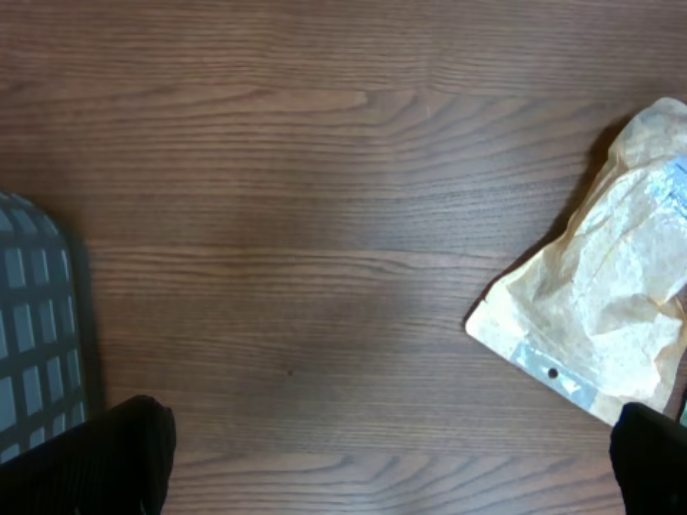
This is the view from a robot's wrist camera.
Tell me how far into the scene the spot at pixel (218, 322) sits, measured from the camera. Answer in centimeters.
It's about 37.4 cm away.
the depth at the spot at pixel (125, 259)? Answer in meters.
The depth is 0.379 m.
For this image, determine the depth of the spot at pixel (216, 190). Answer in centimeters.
About 37.2 cm.
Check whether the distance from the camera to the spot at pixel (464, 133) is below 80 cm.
yes
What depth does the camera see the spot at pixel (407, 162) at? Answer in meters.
0.359 m, roughly.
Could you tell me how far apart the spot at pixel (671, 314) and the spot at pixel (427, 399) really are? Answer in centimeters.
Close to 19.1 cm.
